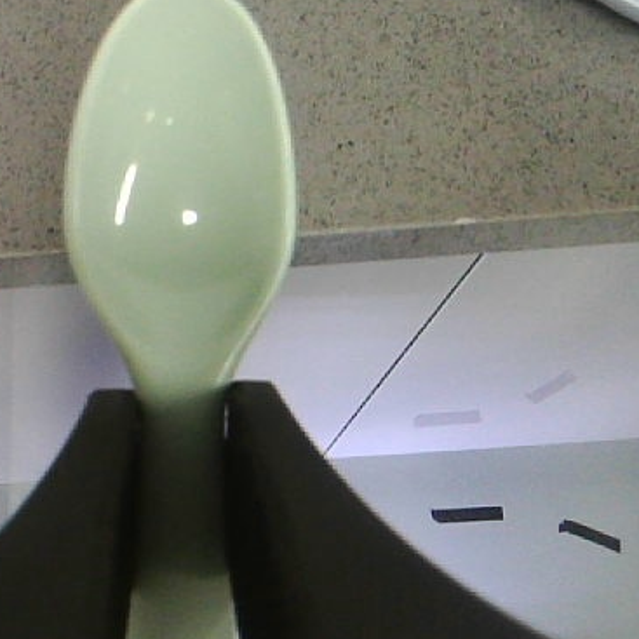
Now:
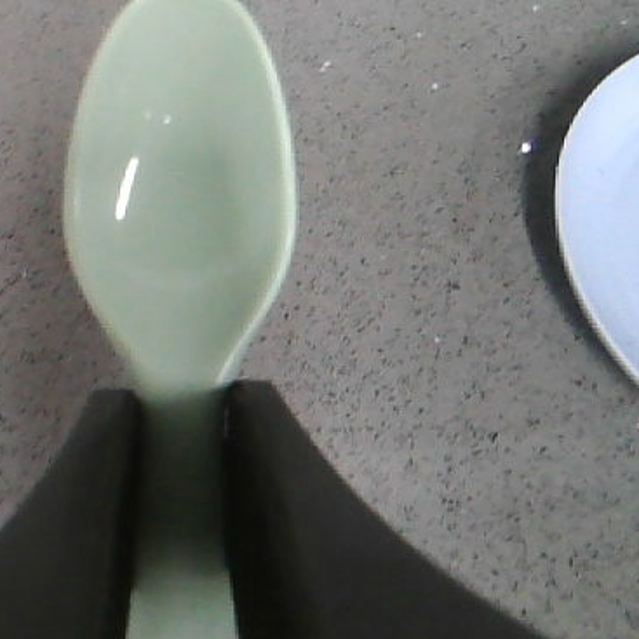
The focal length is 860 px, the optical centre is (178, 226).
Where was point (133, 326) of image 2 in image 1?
moved
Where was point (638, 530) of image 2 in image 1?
[559, 74]
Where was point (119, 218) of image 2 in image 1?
moved
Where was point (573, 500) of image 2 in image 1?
[510, 54]
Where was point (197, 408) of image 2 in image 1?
moved
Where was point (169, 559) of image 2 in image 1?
moved
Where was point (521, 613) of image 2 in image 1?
[461, 124]
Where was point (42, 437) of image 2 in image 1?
[94, 3]
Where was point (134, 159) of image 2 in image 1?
moved
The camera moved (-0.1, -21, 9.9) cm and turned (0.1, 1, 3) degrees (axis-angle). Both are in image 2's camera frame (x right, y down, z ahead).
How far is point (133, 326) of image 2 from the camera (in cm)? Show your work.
Match in image 1: it moved, so can't triangulate
Depth by eye ≈ 12.5 cm
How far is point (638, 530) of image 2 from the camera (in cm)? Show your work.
Match in image 1: (559, 74)
Lens distortion: small
Corrected for the turn = (559, 74) rotated by (-0.1, -1, -3) degrees = (533, 57)
Disparity in y = 57 − 530 = -473 px
Pixels from centre = 57 − 226 = -169 px
Depth = (focal length × move down − pixels from centre × move ahead) ÷ disparity = (860 × (-21) − (-169) × 9.9) ÷ (-473) = (-18060 − (-1673.1)) ÷ (-473) = -16386.9 ÷ (-473) = 34.6 cm
